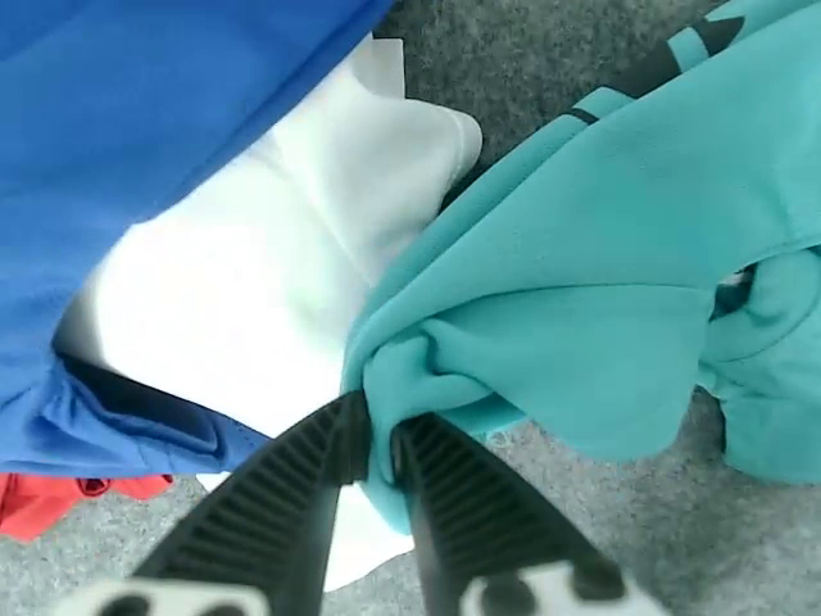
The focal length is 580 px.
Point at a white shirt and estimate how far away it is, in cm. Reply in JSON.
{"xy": [258, 295], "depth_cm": 12.9}
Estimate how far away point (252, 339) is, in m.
0.13
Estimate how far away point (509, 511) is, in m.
0.09
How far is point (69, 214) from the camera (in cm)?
10.2
